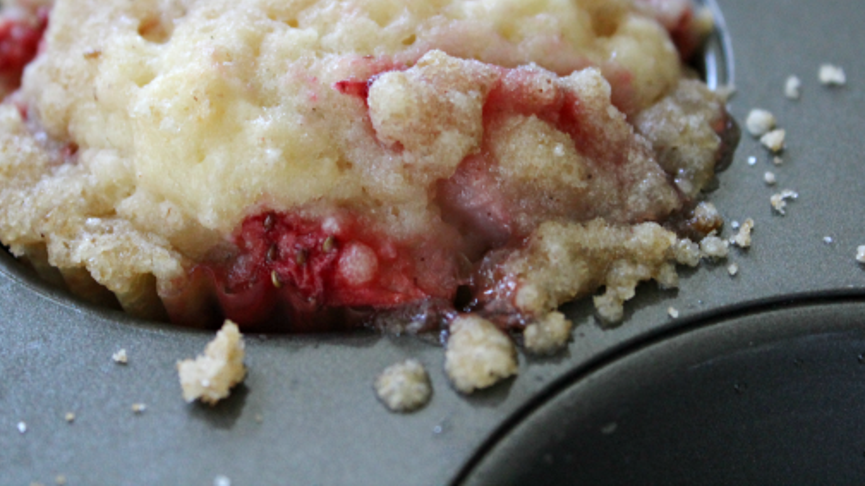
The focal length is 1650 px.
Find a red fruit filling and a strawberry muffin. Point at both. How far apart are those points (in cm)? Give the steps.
Red fruit filling: at (321, 275), depth ≈ 13.0 cm
Strawberry muffin: at (335, 93), depth ≈ 13.1 cm
Difference in the image plane ≈ 1.4 cm
Depth difference = 13.1 - 13.0 = 0.1 cm
Distance = √(difference in the image plane² + depth difference²) = √(1.4² + 0.1²) = 1.4 cm
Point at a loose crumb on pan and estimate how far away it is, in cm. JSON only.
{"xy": [215, 368], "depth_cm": 12.5}
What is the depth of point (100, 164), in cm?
13.6
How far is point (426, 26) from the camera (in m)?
0.14
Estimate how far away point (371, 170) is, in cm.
13.0
